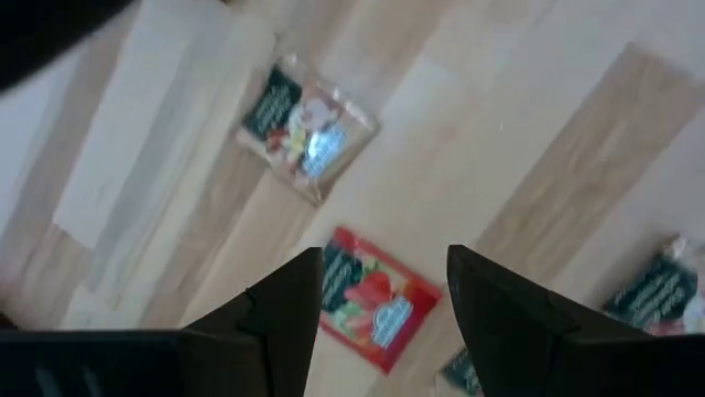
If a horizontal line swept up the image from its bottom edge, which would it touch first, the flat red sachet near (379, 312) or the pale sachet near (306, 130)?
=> the flat red sachet
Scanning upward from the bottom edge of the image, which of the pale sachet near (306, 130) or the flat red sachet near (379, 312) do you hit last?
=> the pale sachet
